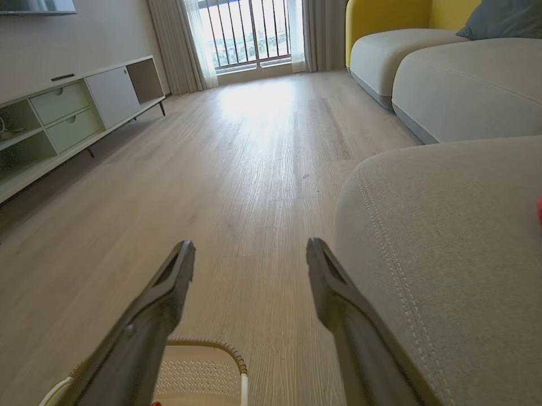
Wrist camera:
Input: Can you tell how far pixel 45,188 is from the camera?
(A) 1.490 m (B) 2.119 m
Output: A
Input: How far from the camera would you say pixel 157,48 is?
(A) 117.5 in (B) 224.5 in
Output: A
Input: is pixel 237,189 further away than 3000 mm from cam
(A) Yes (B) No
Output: B
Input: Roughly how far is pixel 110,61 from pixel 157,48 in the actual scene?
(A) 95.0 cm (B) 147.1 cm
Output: A
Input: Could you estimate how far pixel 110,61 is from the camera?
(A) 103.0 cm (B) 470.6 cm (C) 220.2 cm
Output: C
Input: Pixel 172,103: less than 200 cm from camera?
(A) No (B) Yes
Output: A
